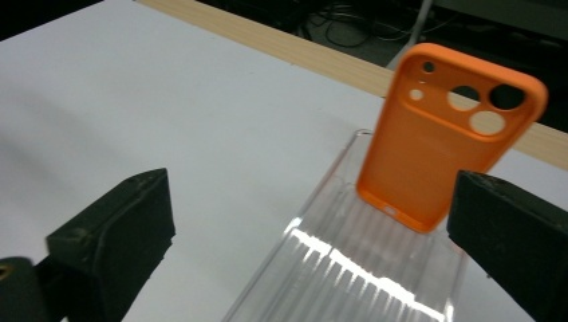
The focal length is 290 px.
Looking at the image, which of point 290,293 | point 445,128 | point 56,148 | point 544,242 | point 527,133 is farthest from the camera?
point 527,133

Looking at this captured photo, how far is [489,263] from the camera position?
3.00 inches

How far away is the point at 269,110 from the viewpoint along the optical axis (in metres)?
0.355

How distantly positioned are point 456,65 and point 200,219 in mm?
227

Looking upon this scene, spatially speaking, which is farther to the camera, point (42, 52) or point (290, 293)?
point (42, 52)

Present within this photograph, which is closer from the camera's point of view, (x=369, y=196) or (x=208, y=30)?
(x=369, y=196)

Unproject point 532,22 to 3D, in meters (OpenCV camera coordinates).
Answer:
(1.092, -0.608, 1.263)

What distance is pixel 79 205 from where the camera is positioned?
273 millimetres

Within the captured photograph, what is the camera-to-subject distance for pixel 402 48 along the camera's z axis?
162.5 cm

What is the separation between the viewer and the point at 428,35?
165.5cm

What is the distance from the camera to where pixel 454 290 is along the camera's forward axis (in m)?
0.225

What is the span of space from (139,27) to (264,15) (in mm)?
1354

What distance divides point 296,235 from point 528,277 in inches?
7.82

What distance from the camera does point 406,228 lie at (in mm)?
257

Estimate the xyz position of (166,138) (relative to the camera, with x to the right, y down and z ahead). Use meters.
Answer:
(-0.130, -0.025, 0.326)

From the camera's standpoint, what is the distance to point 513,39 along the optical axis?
1664 millimetres

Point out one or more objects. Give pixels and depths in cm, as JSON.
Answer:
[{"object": "case", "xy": [448, 134], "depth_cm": 18.8}, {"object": "tray", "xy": [347, 267], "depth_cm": 23.7}]

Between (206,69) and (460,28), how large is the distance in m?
1.860
